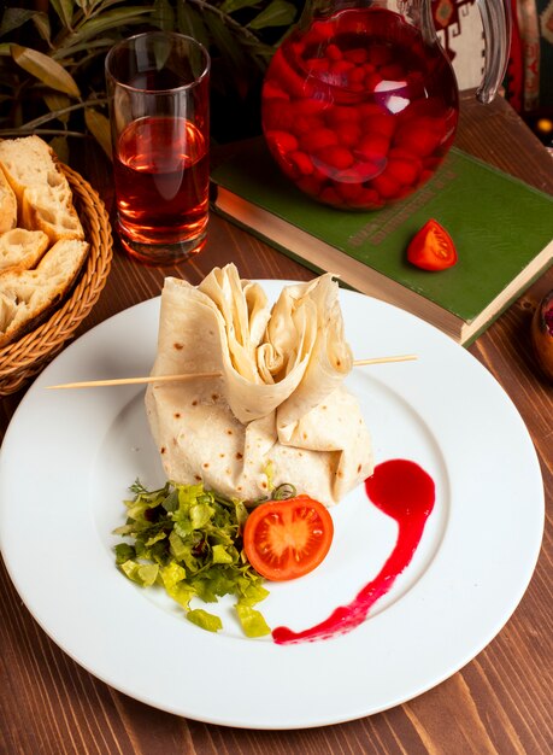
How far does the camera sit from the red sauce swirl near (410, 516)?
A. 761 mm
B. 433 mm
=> A. 761 mm
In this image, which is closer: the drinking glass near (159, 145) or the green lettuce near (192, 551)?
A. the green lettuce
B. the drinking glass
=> A. the green lettuce
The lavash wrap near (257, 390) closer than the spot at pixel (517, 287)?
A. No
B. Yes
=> B. Yes
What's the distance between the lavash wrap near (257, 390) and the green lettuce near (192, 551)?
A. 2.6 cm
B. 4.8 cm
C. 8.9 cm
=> C. 8.9 cm
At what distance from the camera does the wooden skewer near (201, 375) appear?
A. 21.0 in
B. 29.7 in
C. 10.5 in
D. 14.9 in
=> B. 29.7 in
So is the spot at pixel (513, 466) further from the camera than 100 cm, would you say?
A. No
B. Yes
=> A. No
